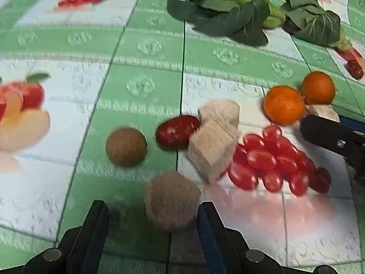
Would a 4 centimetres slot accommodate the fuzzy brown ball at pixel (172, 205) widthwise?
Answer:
Yes.
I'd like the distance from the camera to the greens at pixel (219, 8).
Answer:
Approx. 22.8 centimetres.
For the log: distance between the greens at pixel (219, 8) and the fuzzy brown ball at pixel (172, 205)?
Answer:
Approx. 21.6 centimetres.
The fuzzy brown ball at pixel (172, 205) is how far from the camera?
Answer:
Approx. 11.7 centimetres.
